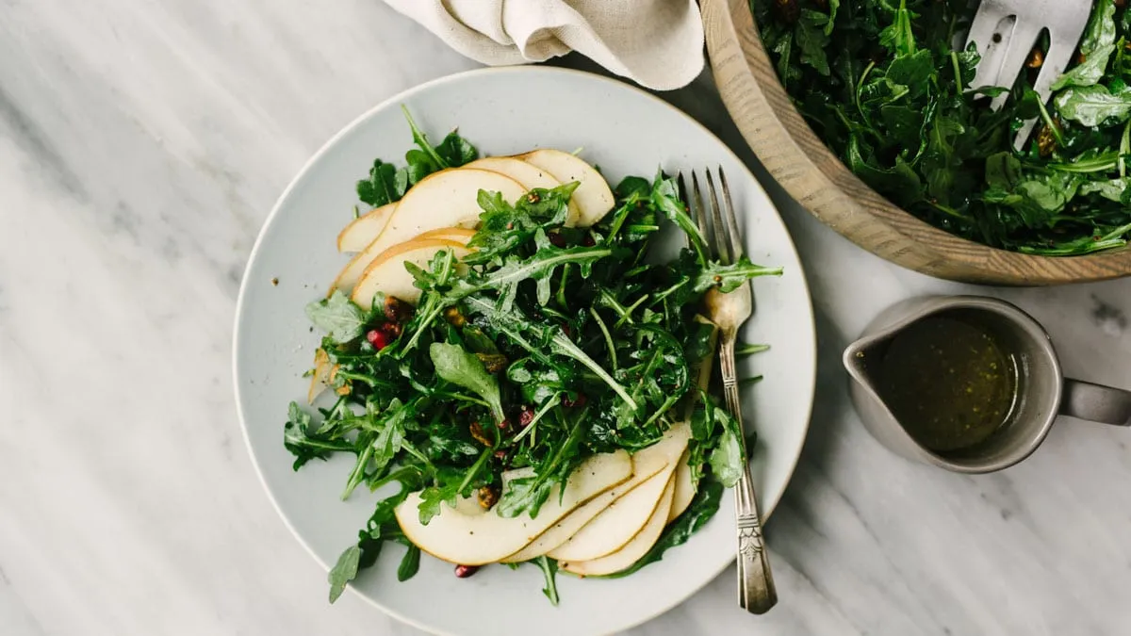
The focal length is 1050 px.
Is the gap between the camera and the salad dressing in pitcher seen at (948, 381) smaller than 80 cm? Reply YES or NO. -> YES.
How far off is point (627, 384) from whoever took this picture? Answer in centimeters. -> 42.5 cm.
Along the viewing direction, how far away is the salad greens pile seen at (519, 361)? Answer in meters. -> 0.426 m.
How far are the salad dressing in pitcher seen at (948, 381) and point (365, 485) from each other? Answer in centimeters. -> 25.7 cm.
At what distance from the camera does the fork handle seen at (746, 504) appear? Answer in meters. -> 0.439 m.
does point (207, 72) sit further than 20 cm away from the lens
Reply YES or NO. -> YES.
